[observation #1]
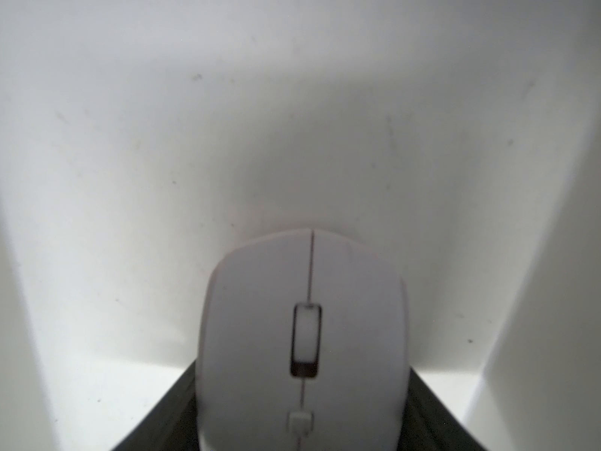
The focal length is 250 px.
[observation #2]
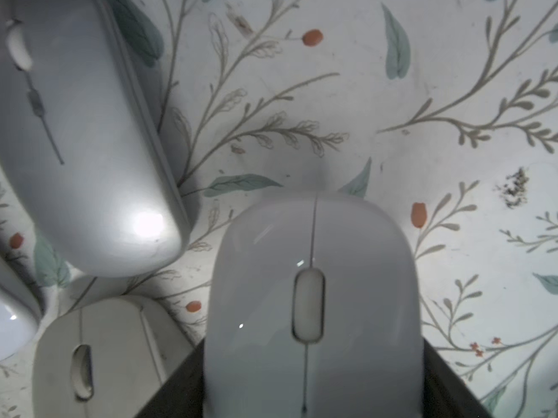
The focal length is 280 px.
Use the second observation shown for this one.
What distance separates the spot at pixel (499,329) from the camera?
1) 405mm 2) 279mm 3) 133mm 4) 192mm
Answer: 3) 133mm
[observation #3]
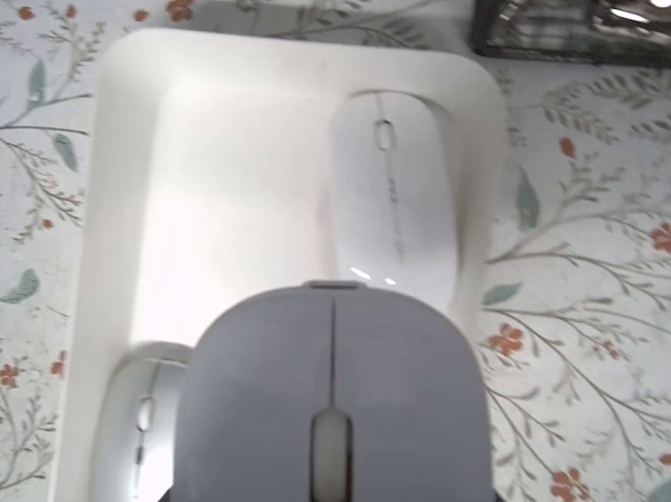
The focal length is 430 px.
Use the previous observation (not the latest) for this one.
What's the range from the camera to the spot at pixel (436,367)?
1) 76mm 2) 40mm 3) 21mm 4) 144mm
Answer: 1) 76mm
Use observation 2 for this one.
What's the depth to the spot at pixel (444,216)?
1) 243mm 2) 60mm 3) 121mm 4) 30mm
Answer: 3) 121mm
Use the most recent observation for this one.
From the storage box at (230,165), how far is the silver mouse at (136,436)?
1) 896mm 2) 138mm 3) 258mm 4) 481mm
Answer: 2) 138mm
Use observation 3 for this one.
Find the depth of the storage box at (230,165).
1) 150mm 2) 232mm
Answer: 2) 232mm
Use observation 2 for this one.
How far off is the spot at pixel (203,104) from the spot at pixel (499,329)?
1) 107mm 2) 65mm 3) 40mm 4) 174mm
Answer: 4) 174mm
